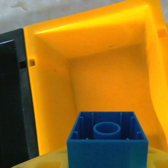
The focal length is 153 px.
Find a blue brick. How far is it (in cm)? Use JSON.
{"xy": [107, 155], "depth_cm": 5.7}
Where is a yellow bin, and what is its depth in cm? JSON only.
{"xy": [49, 97], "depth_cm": 14.3}
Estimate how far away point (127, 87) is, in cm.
19.6
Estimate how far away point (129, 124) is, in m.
0.085
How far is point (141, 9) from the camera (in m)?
0.124
